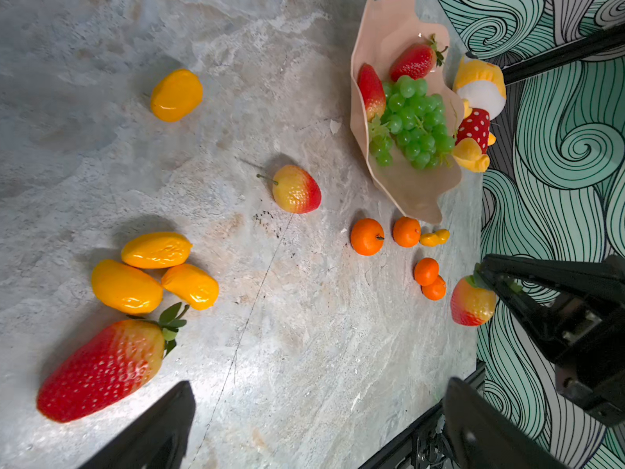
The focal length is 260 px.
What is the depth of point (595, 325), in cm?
17.2
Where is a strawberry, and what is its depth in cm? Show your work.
Pixel: (473, 301)
Opposite edges: (457, 323), (482, 288)
Size in the image = sqrt((482 - 457)**2 + (323 - 288)**2) = 43 px
Physical size ~ 3.7 cm
Distance = focal length * physical size / size in the image = 260 * 3.7 / 43 = 22.4 cm
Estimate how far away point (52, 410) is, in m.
0.14
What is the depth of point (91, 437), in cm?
16.0
